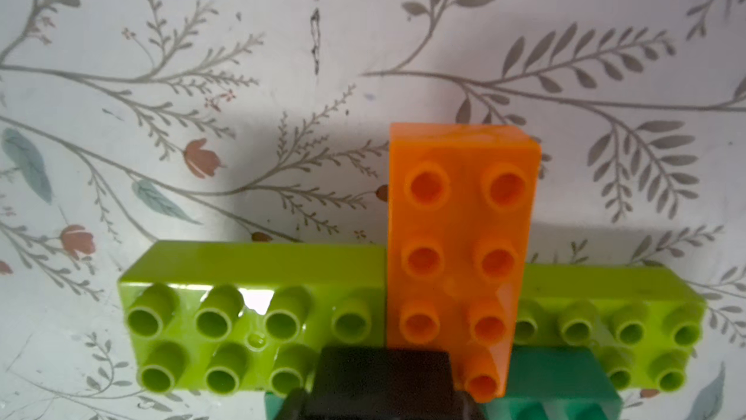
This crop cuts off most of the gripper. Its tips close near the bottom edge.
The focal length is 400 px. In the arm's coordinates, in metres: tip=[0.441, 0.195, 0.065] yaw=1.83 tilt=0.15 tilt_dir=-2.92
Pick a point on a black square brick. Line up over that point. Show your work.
Black square brick: pixel (381, 377)
Where the gripper would land: (383, 415)
Gap right in the picture ≈ -0.001 m
Gap up in the picture ≈ 0.012 m
Picture right, in the arm's axes = (cos(yaw), sin(yaw)) = (cos(1.83), sin(1.83)) = (-0.256, 0.967)
Picture up, in the arm's axes = (-sin(yaw), cos(yaw)) = (-0.967, -0.256)
Move = gap right × picture right + gap up × picture up = -0.001 × (-0.256, 0.967) + 0.012 × (-0.967, -0.256) = (-0.011, -0.004) m
Goal = tip + move = (0.441, 0.195) + (-0.011, -0.004) = (0.430, 0.191) m
Length of the move = √((-0.011)² + (-0.004)²) = 0.012 m
Lined up before the move (within 0.02 m)? 0.012 < 0.02, so yes
